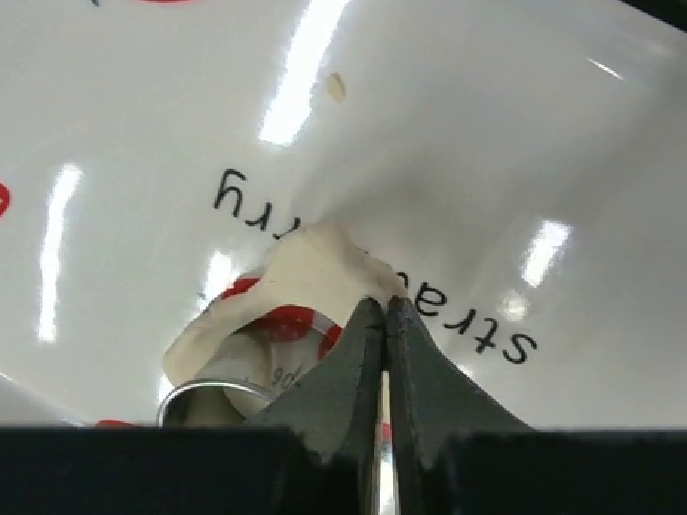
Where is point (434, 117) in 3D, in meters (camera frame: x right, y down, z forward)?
(0.024, -0.036, 0.164)

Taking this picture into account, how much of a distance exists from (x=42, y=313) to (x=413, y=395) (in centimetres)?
21.2

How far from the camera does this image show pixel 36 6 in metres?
0.192

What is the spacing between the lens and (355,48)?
163mm

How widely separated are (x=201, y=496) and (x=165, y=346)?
0.219m

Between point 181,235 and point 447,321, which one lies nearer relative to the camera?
point 447,321

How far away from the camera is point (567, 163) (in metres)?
0.157

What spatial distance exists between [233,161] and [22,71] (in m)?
0.075

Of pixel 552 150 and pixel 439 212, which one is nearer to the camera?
pixel 552 150

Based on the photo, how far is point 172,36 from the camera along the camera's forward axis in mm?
181

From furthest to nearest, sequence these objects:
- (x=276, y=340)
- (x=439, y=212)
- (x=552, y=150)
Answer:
(x=276, y=340) > (x=439, y=212) > (x=552, y=150)

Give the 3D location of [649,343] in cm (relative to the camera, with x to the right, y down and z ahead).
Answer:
(8.5, 2.4, 17.1)

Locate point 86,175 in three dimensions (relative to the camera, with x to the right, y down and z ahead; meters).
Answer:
(-0.084, -0.027, 0.217)

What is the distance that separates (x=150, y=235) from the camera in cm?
21.9

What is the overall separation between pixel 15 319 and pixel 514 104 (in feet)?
0.706

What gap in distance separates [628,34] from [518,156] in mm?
38

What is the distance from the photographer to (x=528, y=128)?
0.156 m

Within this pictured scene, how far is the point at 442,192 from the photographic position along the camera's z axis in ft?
0.569

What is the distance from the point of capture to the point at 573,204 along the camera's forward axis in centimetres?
16.1

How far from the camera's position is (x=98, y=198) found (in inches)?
8.65

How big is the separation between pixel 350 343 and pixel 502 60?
83 millimetres

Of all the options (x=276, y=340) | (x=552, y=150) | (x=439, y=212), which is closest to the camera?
(x=552, y=150)

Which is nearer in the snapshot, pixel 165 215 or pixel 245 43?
pixel 245 43
